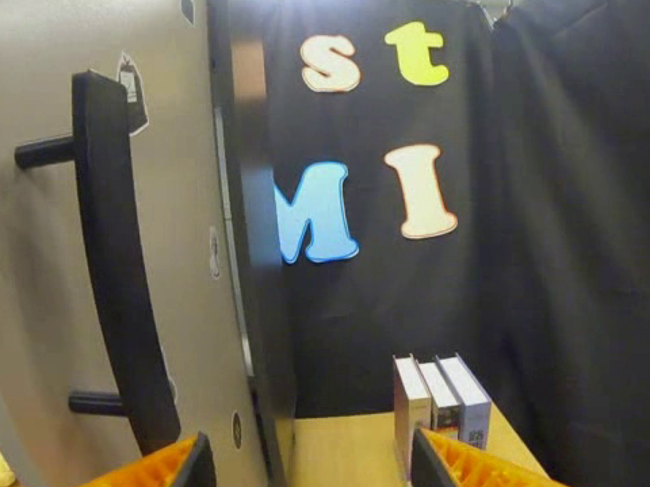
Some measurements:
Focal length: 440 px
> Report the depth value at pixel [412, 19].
1190 millimeters
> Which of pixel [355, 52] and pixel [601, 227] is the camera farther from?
pixel [355, 52]
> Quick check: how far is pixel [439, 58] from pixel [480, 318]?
860 millimeters
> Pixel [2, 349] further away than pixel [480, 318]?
no
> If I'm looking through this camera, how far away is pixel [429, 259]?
1122 millimeters
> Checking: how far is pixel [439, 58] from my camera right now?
1181 millimeters
